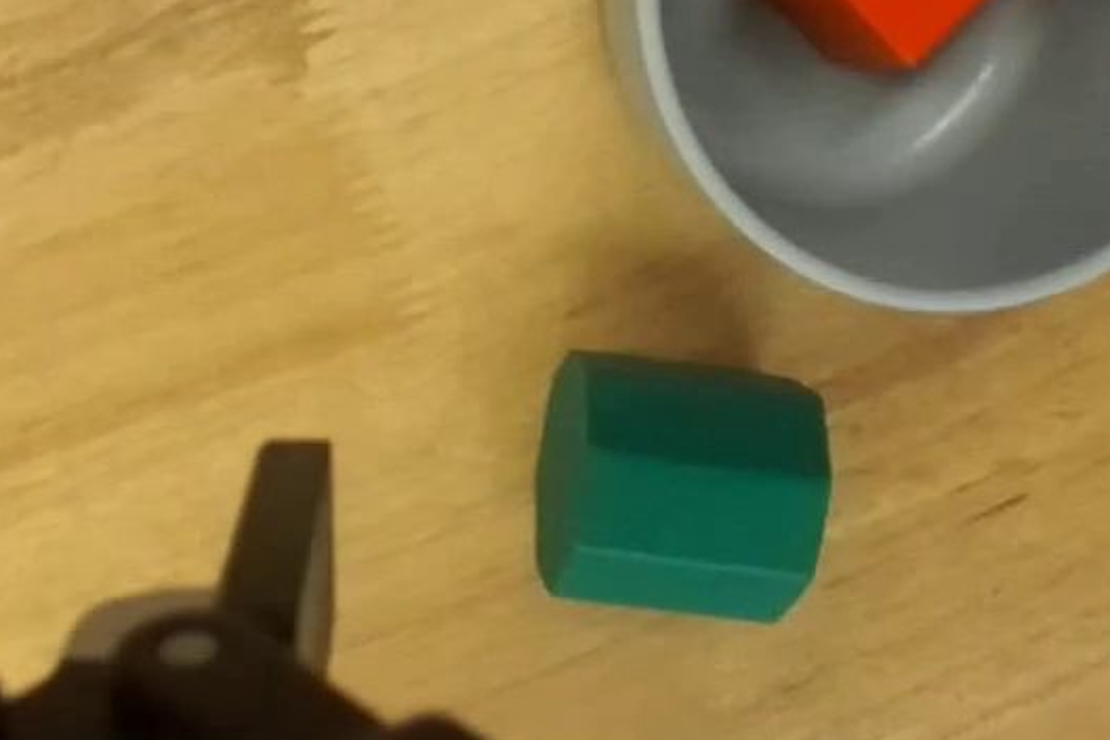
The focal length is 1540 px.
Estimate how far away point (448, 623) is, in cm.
26.7
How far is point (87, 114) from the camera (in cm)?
24.6
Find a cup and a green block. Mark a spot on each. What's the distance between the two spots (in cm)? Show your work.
Cup: pixel (955, 188), depth ≈ 24.6 cm
Green block: pixel (684, 444), depth ≈ 22.9 cm
Gap in the image plane ≈ 6.1 cm
Depth gap = 24.6 - 22.9 = 1.7 cm
Total distance = sqrt(gap in the image plane^2 + depth gap^2) = sqrt(6.1^2 + 1.7^2) = 6.3 cm
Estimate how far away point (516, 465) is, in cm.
26.3
